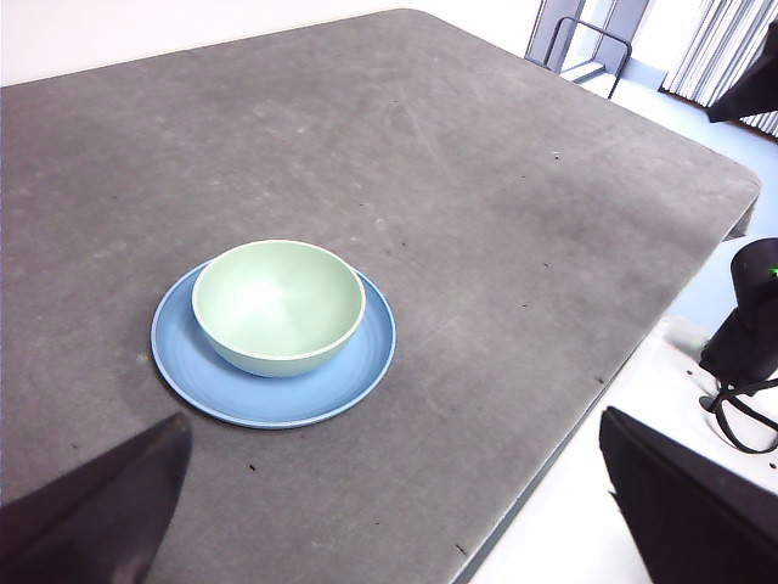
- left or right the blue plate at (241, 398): Left.
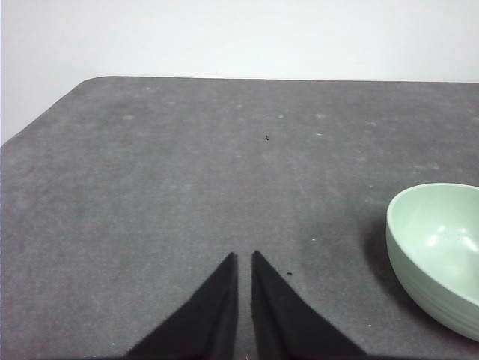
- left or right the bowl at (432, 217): Right.
